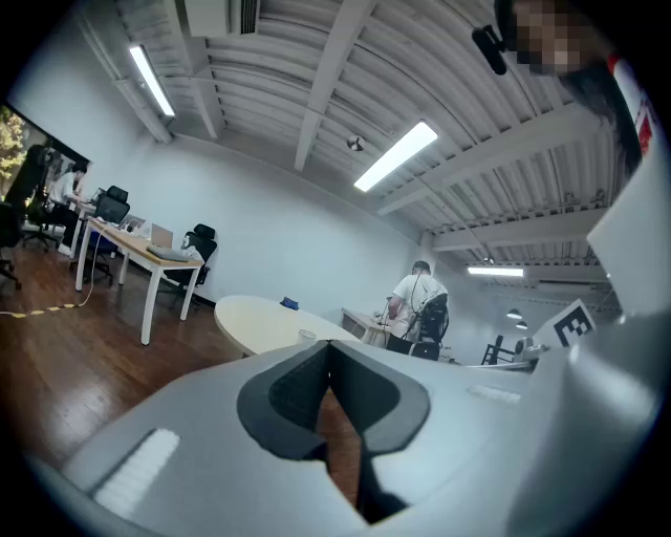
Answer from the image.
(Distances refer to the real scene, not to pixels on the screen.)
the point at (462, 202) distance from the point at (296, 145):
2.4 m.
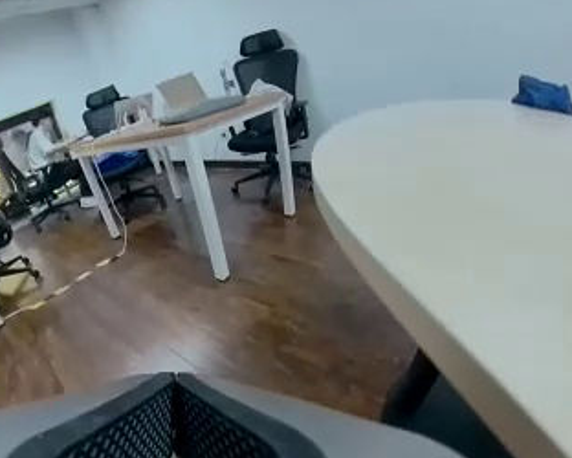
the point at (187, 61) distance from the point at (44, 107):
1.7 m.
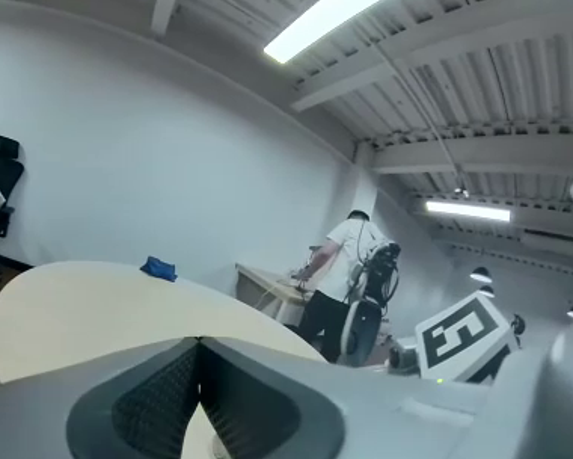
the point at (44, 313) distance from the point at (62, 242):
1.5 m.
